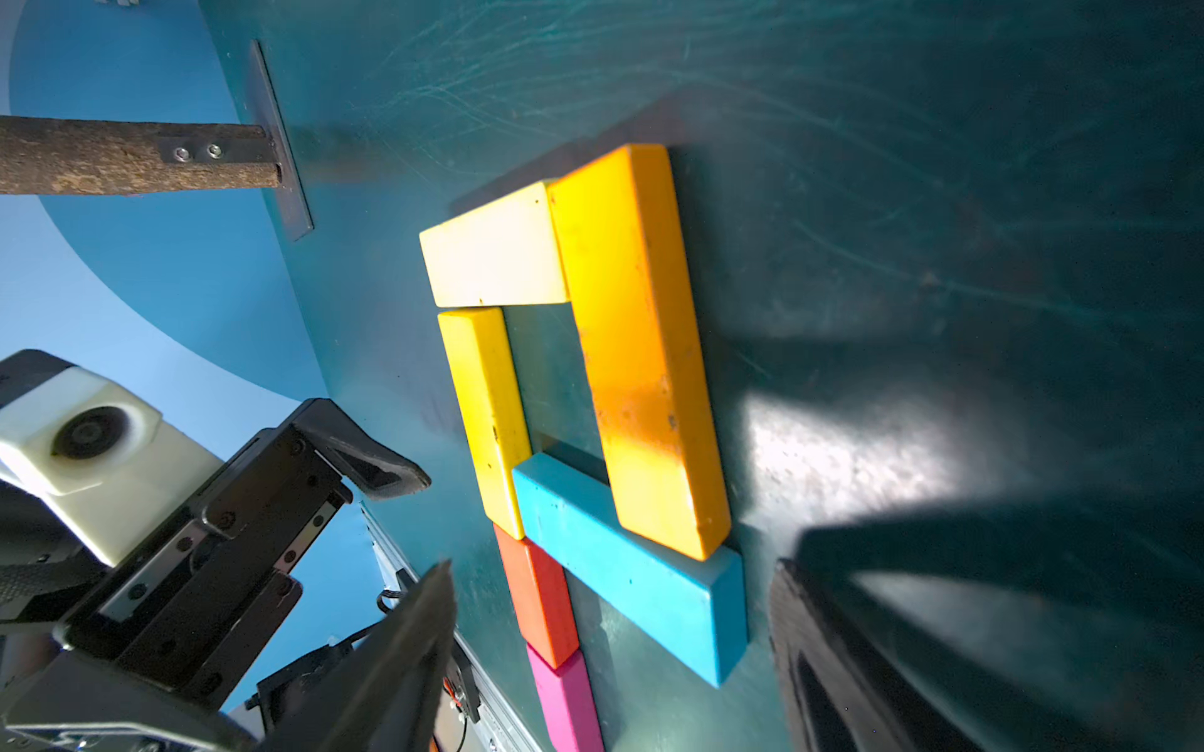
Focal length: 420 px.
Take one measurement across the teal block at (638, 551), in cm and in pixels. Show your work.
Physical span ≈ 9.0 cm
Edge pixels: (524, 461), (747, 637)
Apparent span = √((747 − 524)² + (637 − 461)²) = 284 px
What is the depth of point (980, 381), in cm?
6.3
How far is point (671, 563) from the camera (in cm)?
10.8
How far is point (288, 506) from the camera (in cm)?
22.0
